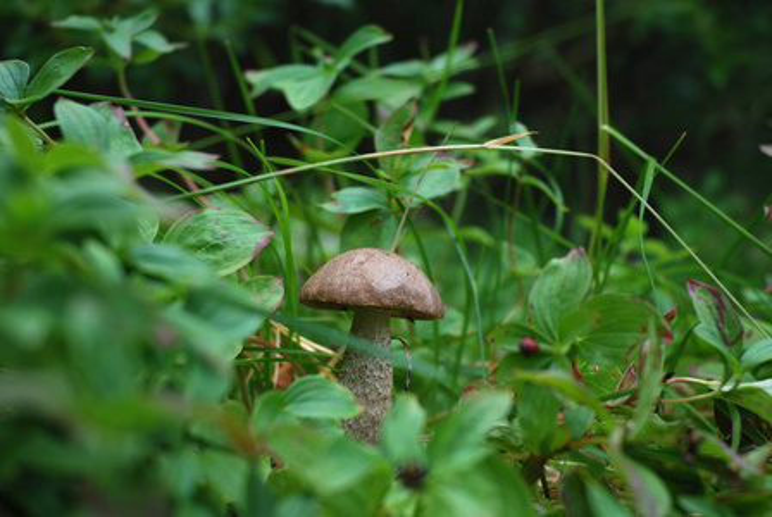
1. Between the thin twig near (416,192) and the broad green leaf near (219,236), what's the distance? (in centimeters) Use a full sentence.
Between the thin twig near (416,192) and the broad green leaf near (219,236), the distance is 12.8 cm.
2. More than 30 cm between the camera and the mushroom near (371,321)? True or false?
True
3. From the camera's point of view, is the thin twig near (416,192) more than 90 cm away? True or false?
False
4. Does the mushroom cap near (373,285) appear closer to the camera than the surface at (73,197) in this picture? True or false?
False
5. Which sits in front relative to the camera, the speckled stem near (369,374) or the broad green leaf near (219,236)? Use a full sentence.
Between the broad green leaf near (219,236) and the speckled stem near (369,374), the nearer to the camera turns out to be the broad green leaf.
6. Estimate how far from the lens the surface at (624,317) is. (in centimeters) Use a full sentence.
Along the camera's viewing axis, the surface at (624,317) is 32.2 cm out.
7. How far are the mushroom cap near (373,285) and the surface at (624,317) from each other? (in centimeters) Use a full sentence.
Going straight from the mushroom cap near (373,285) to the surface at (624,317) covers 9.8 cm.
